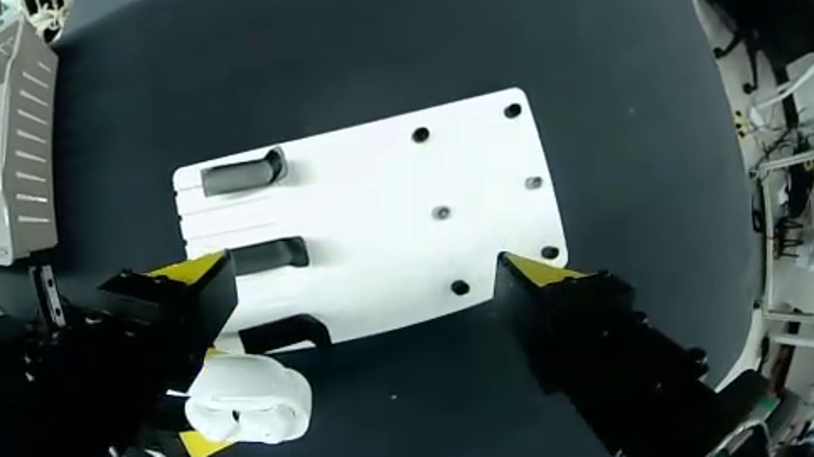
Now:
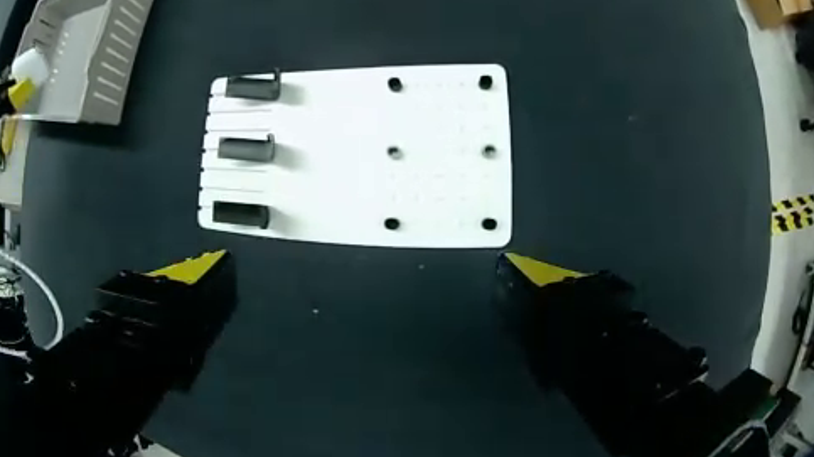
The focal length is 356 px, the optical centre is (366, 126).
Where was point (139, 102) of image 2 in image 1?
[74, 210]
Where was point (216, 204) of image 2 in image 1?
[243, 334]
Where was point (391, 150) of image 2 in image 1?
[439, 211]
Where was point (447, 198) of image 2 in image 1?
[505, 242]
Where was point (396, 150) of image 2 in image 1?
[444, 210]
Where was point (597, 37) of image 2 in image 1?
[588, 39]
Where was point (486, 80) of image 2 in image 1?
[514, 108]
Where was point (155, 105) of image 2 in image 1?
[100, 215]
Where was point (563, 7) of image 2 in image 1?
[553, 13]
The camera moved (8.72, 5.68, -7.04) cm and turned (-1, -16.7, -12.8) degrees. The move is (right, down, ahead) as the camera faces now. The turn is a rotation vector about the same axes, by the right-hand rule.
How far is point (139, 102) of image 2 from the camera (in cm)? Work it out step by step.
In image 1: (74, 210)
Lens distortion: too large to triangulate
Depth ~ 39.9 cm
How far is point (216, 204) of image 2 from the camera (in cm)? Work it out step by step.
In image 1: (243, 334)
Lens distortion: too large to triangulate
Depth ~ 30.5 cm
